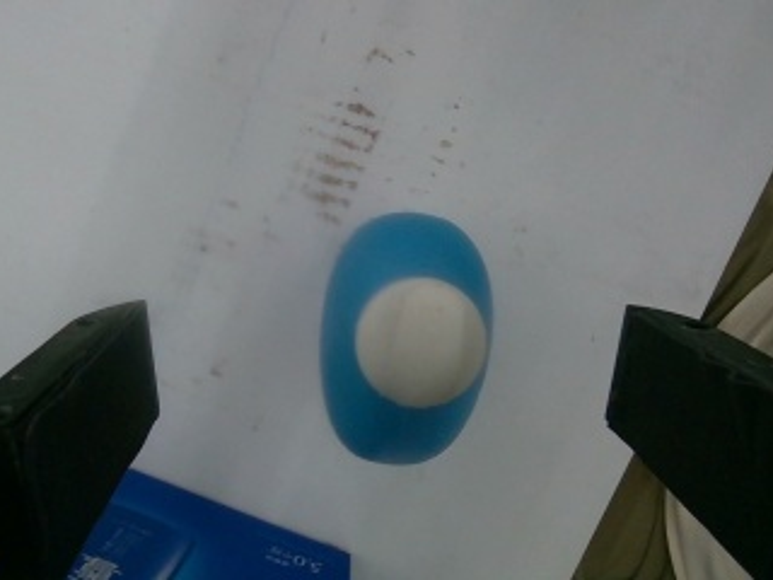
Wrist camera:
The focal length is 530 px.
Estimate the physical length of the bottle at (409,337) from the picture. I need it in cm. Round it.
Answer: 8 cm.
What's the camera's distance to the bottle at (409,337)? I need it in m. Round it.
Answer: 0.12 m.
